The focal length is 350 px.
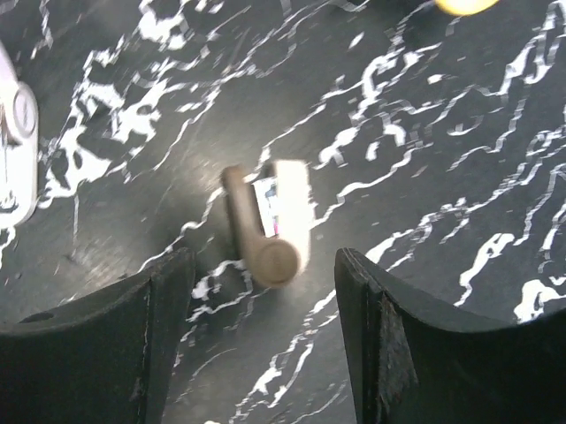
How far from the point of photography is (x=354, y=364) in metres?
0.117

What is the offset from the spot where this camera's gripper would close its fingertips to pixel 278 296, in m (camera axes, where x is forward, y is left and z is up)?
(0.054, -0.005, -0.031)

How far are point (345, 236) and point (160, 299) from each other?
133mm

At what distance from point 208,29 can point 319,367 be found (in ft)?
0.678

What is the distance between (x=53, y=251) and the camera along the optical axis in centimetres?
17.5

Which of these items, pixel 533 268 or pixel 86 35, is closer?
pixel 86 35

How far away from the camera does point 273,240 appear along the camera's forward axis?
0.180 metres

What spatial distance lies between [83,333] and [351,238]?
171 mm

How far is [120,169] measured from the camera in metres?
0.182

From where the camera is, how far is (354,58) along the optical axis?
0.703 feet

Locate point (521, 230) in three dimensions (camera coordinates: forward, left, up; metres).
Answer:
(0.246, -0.170, -0.011)

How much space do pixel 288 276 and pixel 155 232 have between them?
75 mm

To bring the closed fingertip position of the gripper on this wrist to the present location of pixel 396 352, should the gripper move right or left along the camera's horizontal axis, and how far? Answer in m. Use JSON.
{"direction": "right", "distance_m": 0.034}

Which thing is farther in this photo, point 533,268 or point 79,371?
point 533,268

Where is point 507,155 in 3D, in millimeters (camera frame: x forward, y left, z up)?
(243, -158, 43)

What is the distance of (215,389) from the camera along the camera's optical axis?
19.5 centimetres

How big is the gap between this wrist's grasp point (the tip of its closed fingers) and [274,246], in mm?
30

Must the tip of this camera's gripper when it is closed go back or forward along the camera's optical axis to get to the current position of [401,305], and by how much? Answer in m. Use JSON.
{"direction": "back", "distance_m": 0.067}

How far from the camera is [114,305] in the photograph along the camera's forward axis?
0.271 ft

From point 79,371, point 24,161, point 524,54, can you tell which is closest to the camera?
point 79,371

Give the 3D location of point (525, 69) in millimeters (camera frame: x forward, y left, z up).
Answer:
(247, -174, 105)

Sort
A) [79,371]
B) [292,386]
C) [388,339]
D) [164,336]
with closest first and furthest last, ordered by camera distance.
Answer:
[79,371]
[388,339]
[164,336]
[292,386]

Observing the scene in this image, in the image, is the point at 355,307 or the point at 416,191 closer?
the point at 355,307

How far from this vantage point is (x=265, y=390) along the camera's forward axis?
202mm

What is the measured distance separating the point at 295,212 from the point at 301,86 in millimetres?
78

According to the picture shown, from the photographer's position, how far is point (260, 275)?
0.587 ft

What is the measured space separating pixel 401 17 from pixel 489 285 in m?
0.190
